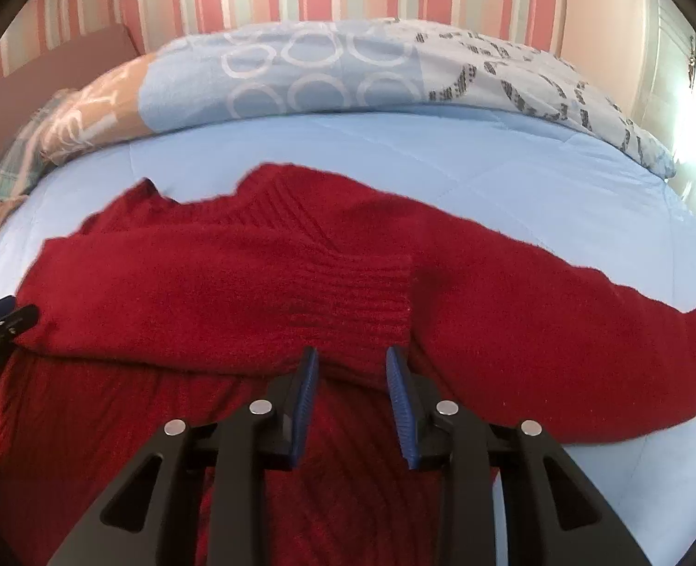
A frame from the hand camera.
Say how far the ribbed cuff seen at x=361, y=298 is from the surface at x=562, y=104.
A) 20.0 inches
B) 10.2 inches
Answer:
A)
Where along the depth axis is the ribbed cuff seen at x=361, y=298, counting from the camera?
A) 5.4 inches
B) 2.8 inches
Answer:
A)
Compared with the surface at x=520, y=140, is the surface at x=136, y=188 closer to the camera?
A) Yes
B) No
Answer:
A)
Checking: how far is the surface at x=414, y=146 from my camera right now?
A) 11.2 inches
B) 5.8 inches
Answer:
A)
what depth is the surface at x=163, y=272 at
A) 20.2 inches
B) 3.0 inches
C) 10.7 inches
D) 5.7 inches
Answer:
D)
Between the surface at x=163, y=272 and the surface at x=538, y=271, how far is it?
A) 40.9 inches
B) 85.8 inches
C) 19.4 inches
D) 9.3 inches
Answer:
D)
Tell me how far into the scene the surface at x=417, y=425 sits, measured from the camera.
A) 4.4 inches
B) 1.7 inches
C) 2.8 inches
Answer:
C)
